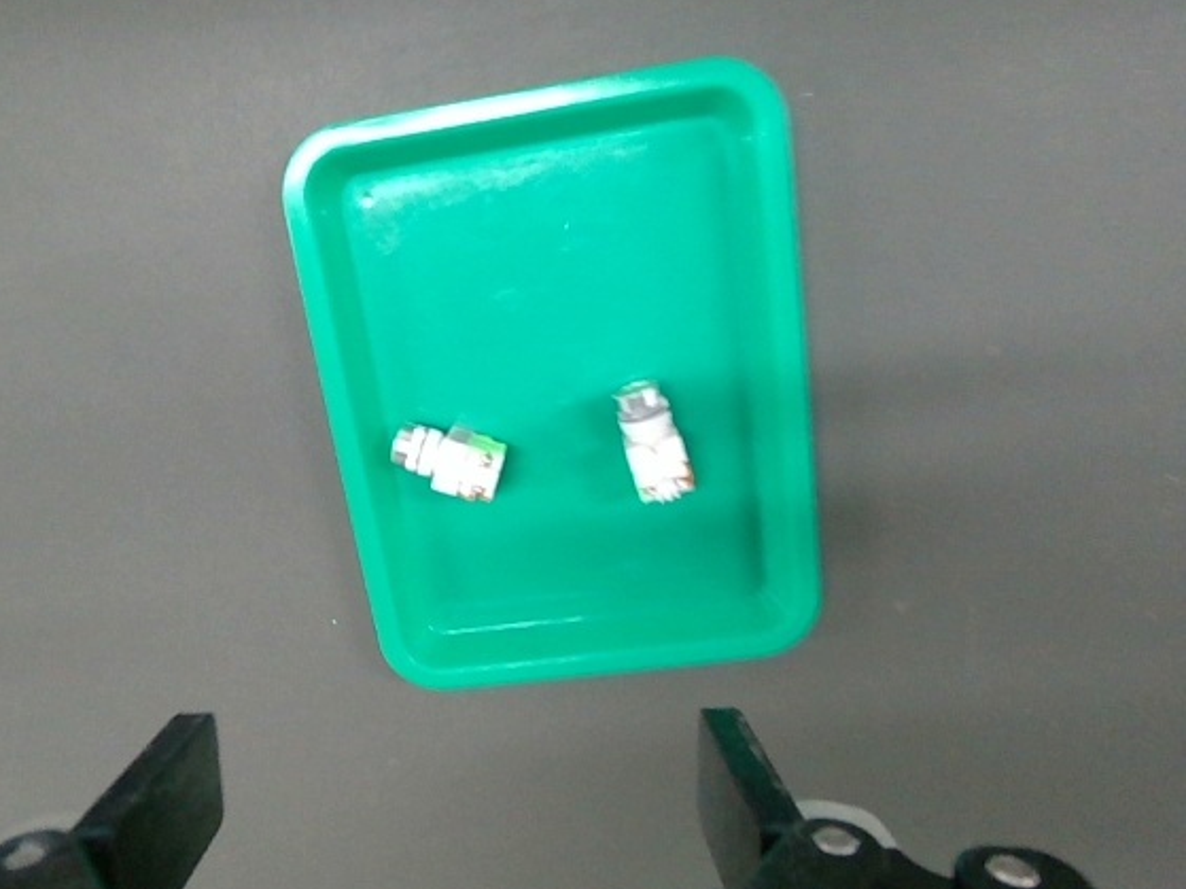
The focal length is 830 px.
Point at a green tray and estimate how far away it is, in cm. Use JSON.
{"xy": [338, 192], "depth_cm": 46.0}
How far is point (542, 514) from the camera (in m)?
0.51
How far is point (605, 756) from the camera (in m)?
0.55
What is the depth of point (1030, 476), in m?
0.48
